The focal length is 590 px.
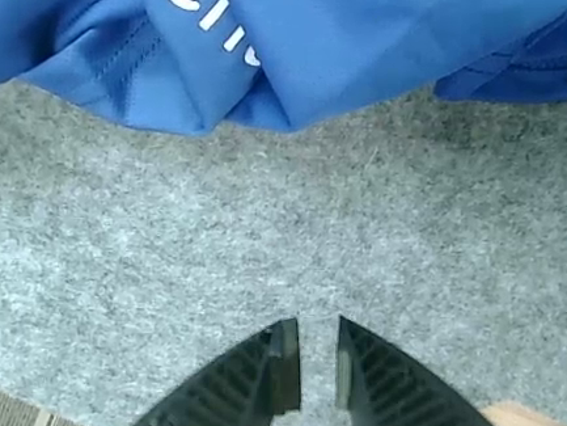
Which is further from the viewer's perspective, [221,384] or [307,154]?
[307,154]

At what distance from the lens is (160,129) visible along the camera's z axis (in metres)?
0.192

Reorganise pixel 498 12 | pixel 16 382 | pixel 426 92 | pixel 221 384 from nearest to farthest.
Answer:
pixel 221 384 → pixel 498 12 → pixel 426 92 → pixel 16 382

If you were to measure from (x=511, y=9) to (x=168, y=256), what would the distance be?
0.456ft

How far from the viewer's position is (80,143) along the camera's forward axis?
208 mm

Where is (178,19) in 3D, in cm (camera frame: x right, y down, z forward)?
(-2.7, -5.0, 16.0)

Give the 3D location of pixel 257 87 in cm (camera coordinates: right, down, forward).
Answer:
(-0.8, -3.8, 18.1)

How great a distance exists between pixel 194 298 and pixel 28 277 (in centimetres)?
6.1

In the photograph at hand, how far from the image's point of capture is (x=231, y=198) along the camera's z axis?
207 millimetres

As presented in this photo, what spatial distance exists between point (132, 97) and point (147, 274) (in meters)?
0.065

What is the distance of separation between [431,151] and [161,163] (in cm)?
9.1

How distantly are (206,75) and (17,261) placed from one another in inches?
4.24

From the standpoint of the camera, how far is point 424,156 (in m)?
0.193

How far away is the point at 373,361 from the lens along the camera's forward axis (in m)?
0.116

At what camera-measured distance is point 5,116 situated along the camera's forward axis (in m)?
0.208

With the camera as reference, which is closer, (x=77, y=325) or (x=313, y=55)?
(x=313, y=55)

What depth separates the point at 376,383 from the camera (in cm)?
10.8

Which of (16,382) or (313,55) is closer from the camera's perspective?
(313,55)

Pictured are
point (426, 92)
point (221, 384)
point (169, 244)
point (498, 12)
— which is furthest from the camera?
point (169, 244)

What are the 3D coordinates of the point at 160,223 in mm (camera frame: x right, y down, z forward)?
(-43, 4, 213)

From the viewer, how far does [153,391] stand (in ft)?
0.768

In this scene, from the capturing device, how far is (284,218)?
207mm

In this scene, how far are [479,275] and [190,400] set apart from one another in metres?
0.129
